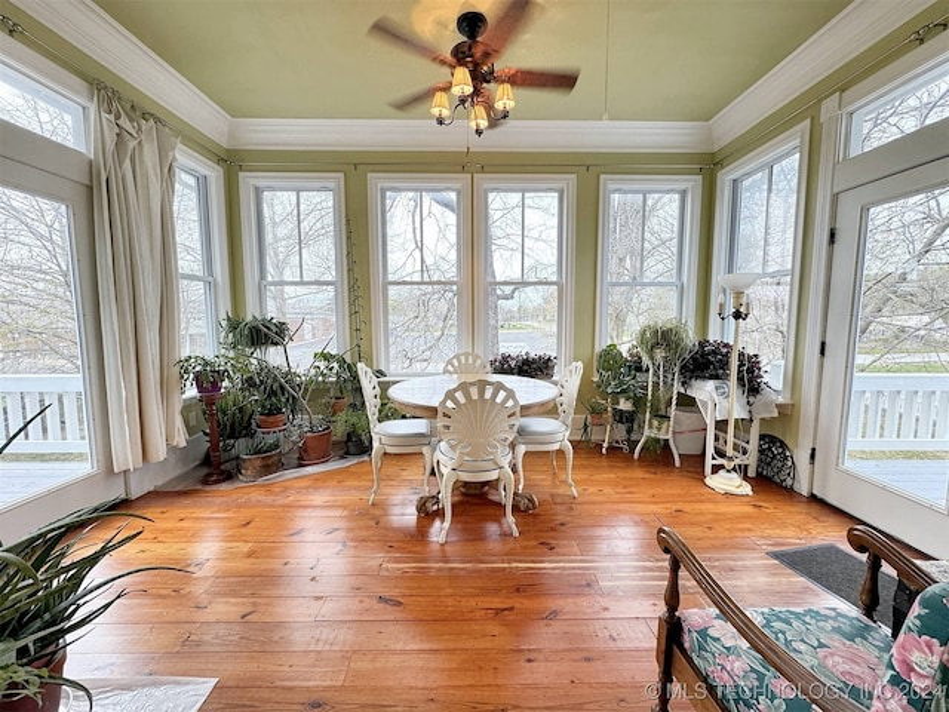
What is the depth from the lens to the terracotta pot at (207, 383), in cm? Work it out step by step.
Edge pixels: (194, 379), (224, 379)
True span parallel to the image plane ≈ 21.7 cm
Span in pixels = 224 − 194 = 30 px
Focal length ≈ 420 px
Depth = focal length × true span ÷ span in pixels = 420 × 21.7 ÷ 30 = 303.8 cm
